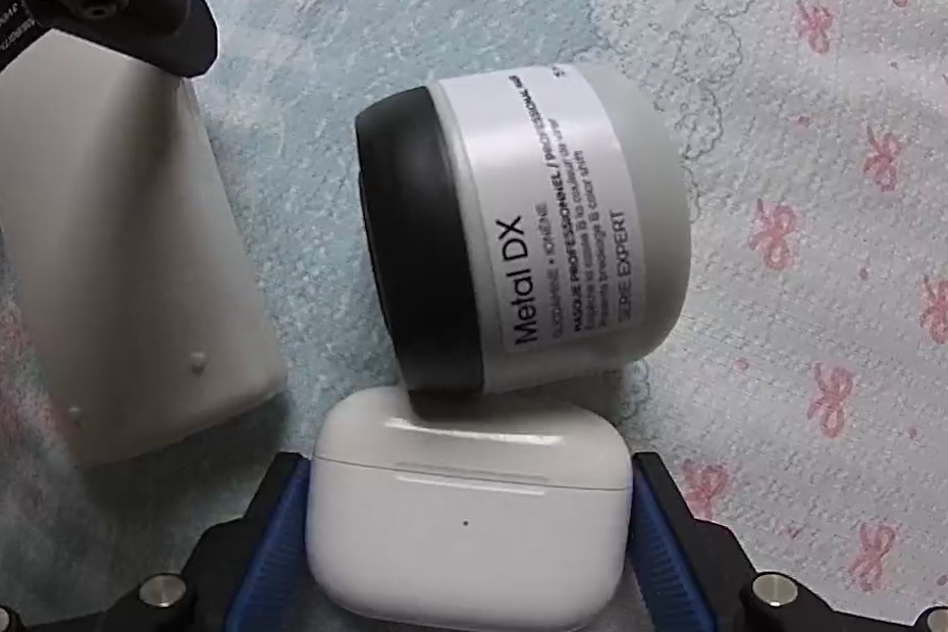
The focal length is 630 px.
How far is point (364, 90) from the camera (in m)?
0.139
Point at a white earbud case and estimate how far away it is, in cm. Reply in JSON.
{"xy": [487, 516], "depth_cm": 10.0}
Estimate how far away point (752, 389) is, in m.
0.123
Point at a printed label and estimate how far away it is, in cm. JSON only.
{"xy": [538, 135], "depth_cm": 8.5}
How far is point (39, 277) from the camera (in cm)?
9.9
